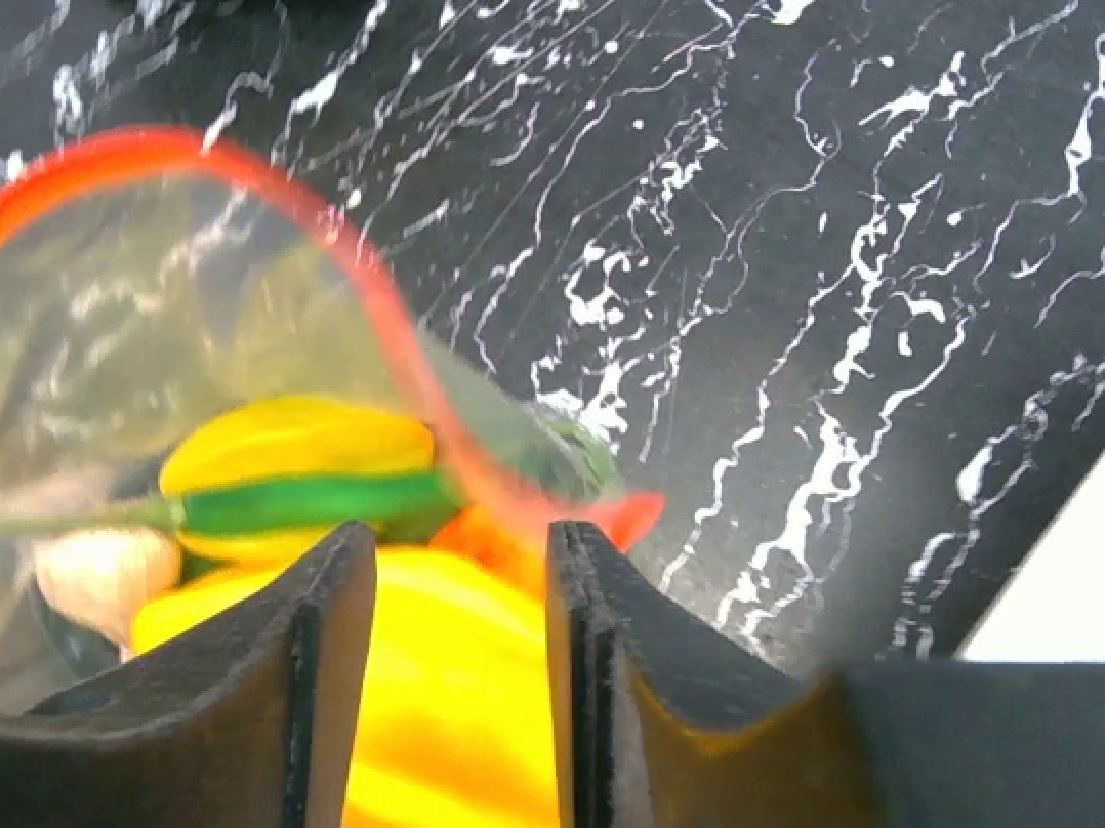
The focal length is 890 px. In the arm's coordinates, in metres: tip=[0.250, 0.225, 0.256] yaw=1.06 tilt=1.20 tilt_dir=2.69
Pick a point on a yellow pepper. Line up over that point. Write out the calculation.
Yellow pepper: pixel (454, 794)
Going straight down, the gripper lands at: (562, 652)
Gap right in the image: about -0.016 m
Gap up in the image: about -0.046 m
Image right, in the arm's axes = (cos(yaw), sin(yaw)) = (cos(1.06), sin(1.06)) = (0.489, 0.872)
Image up, in the arm's axes = (-sin(yaw), cos(yaw)) = (-0.872, 0.489)
Move = gap right * image right + gap up * image up = -0.016 * (0.489, 0.872) + (-0.046) * (-0.872, 0.489) = (0.032, -0.036) m
New position = tip + move = (0.250, 0.225) + (0.032, -0.036) = (0.282, 0.189) m
Distance to move = sqrt(0.032^2 + (-0.036)^2) = 0.048 m
Already lined up (within 0.02 m)? 0.048 >= 0.02, so no
